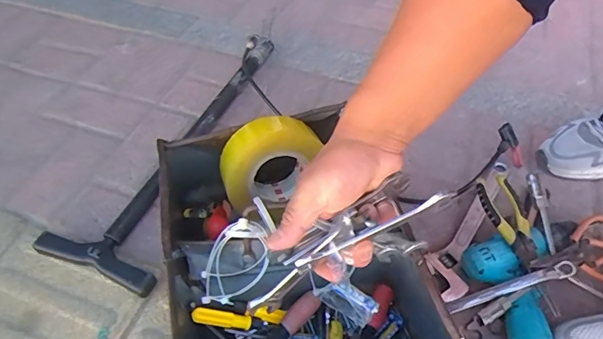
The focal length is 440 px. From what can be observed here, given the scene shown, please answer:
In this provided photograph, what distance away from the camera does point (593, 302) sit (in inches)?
23.30

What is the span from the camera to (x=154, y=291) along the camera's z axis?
1.998 ft

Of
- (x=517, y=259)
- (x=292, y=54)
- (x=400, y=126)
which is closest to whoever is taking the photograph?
(x=400, y=126)

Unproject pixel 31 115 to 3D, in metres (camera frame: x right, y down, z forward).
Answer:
(-0.507, -0.102, 0.822)

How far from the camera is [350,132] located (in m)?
0.362

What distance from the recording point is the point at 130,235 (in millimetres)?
661

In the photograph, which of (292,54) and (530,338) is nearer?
(530,338)

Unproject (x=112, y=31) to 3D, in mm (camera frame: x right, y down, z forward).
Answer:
(-439, -322, 1016)

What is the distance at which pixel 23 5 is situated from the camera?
1.090 meters

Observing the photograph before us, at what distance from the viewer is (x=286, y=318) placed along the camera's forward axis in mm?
532

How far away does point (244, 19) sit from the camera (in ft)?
3.392

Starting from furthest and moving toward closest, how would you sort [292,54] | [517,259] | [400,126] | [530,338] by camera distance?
[292,54], [517,259], [530,338], [400,126]

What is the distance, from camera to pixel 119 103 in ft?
2.813

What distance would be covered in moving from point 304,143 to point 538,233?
13.48 inches

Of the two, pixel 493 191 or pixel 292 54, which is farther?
pixel 292 54

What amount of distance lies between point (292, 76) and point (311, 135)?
37.5 centimetres

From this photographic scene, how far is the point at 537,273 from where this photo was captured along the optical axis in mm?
557

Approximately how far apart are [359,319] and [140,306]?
335mm

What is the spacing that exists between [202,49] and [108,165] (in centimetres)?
34.9

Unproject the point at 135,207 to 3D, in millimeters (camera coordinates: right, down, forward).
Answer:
(-255, 59, 672)

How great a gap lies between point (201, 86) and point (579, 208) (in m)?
0.713

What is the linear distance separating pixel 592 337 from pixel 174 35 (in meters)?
0.948

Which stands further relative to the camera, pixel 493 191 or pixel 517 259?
pixel 493 191
